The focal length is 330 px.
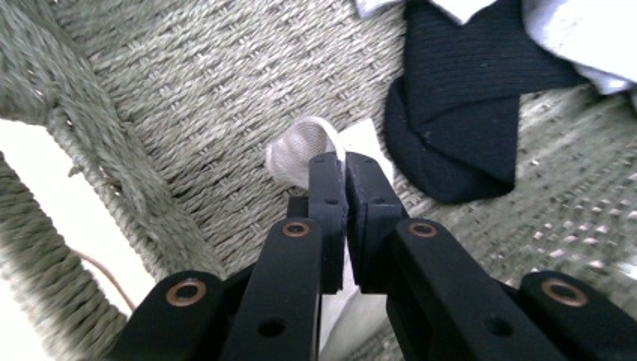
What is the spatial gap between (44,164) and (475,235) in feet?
0.821

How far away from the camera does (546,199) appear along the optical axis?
0.637 feet

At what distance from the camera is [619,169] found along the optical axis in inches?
7.49

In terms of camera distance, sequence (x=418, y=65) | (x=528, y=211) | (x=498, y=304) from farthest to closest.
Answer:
(x=528, y=211) → (x=418, y=65) → (x=498, y=304)

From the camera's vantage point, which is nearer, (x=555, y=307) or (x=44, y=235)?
(x=555, y=307)

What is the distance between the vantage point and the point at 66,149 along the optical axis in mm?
115

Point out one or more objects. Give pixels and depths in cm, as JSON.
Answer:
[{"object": "black garment", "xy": [458, 113], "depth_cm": 17.8}, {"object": "basket floor", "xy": [196, 91], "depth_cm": 18.1}, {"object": "white sock", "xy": [577, 38], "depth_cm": 16.7}]

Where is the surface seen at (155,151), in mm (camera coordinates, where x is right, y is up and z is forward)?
(-90, 16, 180)

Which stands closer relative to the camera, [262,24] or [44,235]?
[44,235]

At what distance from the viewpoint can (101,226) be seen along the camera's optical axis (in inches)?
7.26

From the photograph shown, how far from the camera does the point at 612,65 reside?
6.50 inches

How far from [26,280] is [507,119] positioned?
208 millimetres

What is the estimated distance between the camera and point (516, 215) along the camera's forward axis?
193mm

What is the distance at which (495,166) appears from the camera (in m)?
0.175

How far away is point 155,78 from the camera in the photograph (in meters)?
0.179

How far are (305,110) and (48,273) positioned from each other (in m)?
0.138

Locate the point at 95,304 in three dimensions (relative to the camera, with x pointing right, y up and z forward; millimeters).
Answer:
(-55, -31, 80)

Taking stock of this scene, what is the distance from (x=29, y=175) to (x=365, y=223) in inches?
7.89
